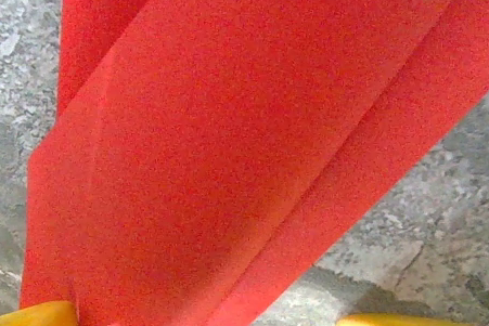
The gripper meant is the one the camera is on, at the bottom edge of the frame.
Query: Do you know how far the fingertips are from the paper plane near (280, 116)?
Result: Around 49 millimeters to the paper plane near (280, 116).
